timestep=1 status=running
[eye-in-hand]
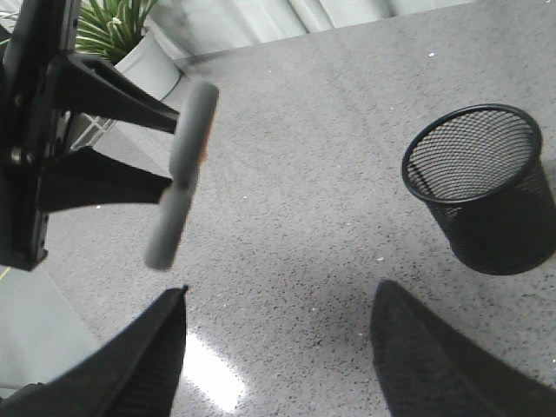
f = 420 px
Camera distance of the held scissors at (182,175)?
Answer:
Approx. 162 mm
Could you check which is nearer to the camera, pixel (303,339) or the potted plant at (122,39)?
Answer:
Pixel (303,339)
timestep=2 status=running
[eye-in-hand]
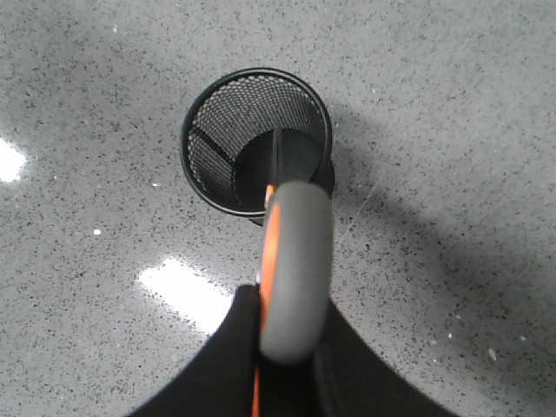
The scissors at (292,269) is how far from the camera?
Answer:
Approx. 72 mm
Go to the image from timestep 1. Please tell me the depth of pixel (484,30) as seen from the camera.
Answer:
Approx. 511 mm
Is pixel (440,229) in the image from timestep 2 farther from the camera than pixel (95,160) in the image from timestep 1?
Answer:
Yes
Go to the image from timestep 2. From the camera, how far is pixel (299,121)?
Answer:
Approx. 304 mm
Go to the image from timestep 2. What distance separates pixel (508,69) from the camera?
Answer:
Approx. 323 mm
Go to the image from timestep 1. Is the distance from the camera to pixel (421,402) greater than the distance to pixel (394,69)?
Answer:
No
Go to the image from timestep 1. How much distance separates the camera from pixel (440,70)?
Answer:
Approx. 512 mm
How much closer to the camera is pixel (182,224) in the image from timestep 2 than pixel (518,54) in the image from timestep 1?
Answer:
115 mm
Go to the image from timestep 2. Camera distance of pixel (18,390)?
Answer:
Approx. 335 mm
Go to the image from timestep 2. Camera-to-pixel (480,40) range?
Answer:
Approx. 331 mm
